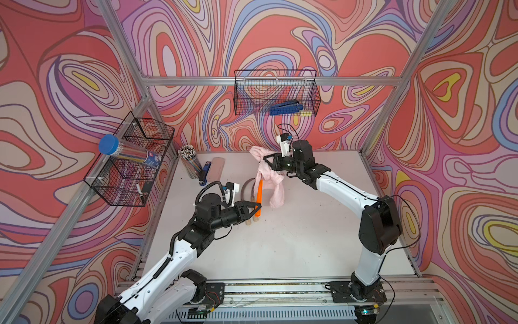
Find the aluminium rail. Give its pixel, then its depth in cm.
(291, 301), 74.2 cm
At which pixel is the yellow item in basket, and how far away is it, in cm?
(303, 113), 85.7 cm
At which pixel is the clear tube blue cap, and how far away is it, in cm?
(109, 144), 63.5 cm
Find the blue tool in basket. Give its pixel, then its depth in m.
(290, 107), 0.927 m
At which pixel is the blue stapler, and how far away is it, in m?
(207, 164), 1.116 m
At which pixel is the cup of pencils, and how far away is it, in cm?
(187, 154), 96.6 cm
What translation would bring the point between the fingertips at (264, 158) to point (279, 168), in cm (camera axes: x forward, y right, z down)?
-7.9, 5.6, 4.2
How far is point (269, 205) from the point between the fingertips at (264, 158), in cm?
21.1
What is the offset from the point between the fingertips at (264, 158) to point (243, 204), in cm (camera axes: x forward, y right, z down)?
-17.7, -7.3, 16.5
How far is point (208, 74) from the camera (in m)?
0.907
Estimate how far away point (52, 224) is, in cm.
53.2
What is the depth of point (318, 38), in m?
0.811
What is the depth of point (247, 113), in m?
1.071
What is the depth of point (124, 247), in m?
0.814
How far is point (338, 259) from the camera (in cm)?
83.4
